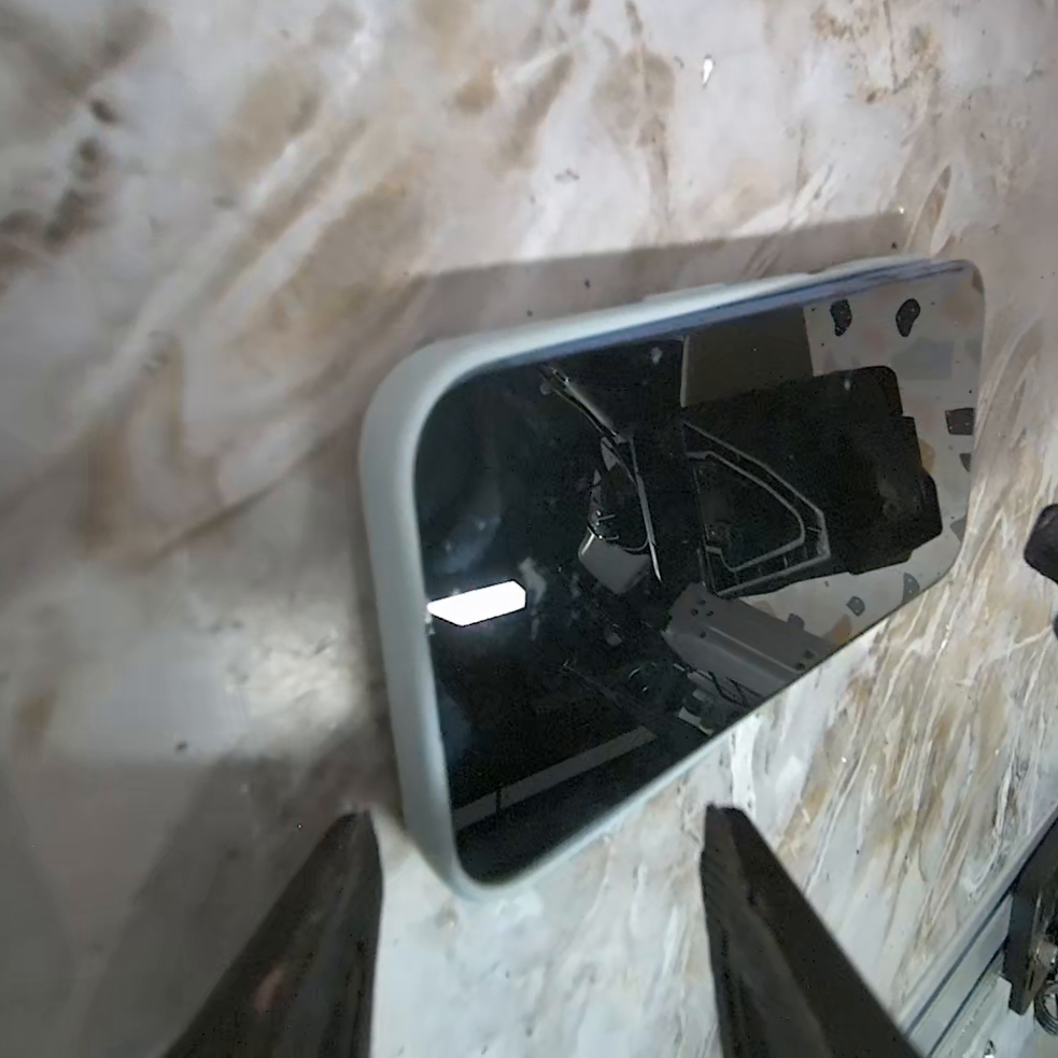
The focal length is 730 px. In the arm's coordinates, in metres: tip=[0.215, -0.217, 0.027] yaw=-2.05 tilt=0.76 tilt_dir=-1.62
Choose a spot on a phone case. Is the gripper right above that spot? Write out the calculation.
Phone case: at (391, 549)
Spot straight below the gripper: (509, 840)
Gap right in the picture ≈ -0.015 m
Gap up in the picture ≈ 0.040 m
Picture right, in the arm's axes = (cos(yaw), sin(yaw)) = (cos(-2.05), sin(-2.05)) = (-0.461, -0.887)
Picture up, in the arm's axes = (-sin(yaw), cos(yaw)) = (0.887, -0.461)
Move = gap right × picture right + gap up × picture up = -0.015 × (-0.461, -0.887) + 0.040 × (0.887, -0.461) = (0.042, -0.005) m
Goal = tip + move = (0.215, -0.217) + (0.042, -0.005) = (0.257, -0.222) m
Length of the move = √(0.042² + (-0.005)²) = 0.042 m
Lined up (within 0.02 m)? 0.042 ≥ 0.02, so no
